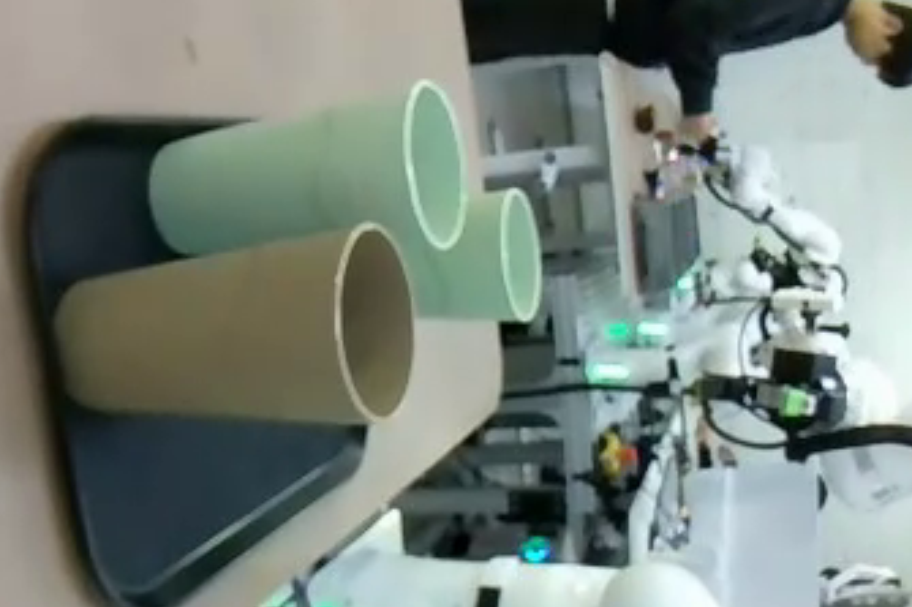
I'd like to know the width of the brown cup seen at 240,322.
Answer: Somewhere near 7 centimeters.
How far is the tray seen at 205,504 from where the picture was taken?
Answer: Its depth is about 58 centimeters.
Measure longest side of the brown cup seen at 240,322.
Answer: I'd say 17 centimeters.
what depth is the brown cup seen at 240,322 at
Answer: Estimated at 41 centimeters.
